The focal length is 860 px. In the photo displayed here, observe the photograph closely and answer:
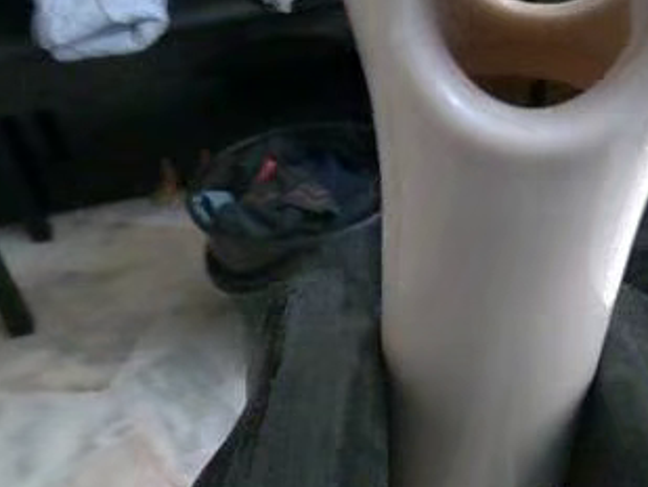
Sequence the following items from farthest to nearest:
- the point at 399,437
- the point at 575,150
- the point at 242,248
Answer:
the point at 242,248 → the point at 399,437 → the point at 575,150

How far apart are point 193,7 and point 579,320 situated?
105.5 cm

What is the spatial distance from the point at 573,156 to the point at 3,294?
51.36 inches

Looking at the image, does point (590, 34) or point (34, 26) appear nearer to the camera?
point (590, 34)

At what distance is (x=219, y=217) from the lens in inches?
40.04

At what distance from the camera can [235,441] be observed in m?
0.086

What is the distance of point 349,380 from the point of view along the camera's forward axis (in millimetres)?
75

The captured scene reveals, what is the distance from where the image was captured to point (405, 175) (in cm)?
6.6

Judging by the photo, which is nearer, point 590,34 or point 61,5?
point 590,34

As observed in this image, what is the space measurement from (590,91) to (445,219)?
0.014 metres

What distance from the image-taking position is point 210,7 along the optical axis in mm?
1065

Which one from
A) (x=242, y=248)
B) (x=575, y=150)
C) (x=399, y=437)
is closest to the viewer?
(x=575, y=150)

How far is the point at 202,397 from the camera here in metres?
1.151

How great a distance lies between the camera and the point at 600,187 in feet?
0.205

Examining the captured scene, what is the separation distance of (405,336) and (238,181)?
1.000 metres

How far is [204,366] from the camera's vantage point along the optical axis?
47.27 inches

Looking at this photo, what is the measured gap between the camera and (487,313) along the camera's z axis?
67 millimetres

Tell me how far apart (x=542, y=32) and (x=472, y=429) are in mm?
35

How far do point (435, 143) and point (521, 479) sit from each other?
0.038 meters

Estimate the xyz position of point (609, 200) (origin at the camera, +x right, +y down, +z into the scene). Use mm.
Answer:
(22, -3, 65)

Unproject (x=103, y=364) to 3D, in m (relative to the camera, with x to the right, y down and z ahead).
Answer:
(-0.305, 0.169, 1.233)

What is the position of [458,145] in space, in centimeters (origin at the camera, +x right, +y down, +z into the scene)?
(1.0, -0.7, 6.1)

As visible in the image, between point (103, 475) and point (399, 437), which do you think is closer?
point (399, 437)
